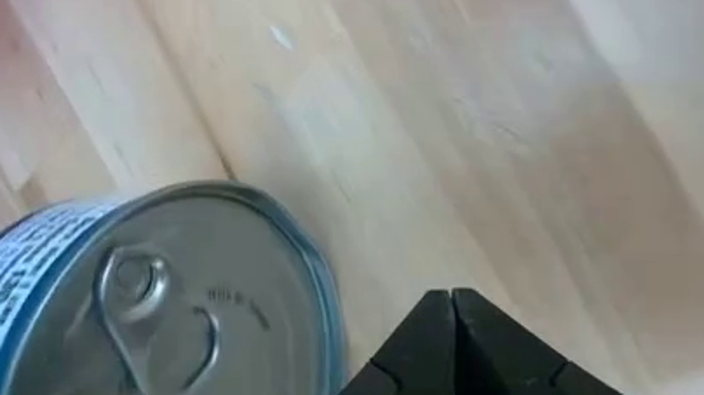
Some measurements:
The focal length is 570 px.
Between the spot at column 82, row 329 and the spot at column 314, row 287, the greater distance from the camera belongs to the spot at column 314, row 287.
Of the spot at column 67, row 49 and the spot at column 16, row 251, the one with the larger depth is the spot at column 67, row 49.
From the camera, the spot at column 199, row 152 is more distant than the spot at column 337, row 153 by 2.1cm.
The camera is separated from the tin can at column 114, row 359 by 10.1cm.
